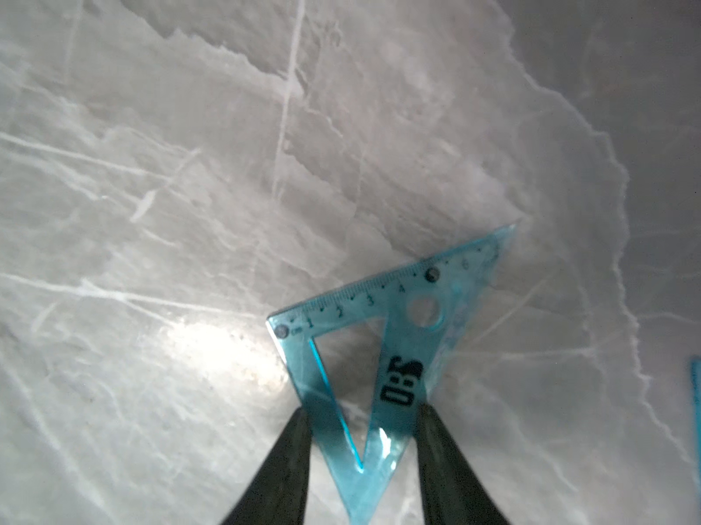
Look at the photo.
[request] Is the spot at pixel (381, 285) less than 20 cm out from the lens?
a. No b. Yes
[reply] b
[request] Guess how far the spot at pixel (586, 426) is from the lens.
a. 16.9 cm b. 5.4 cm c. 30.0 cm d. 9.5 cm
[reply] d
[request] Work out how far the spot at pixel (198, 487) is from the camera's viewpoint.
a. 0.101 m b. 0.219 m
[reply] a
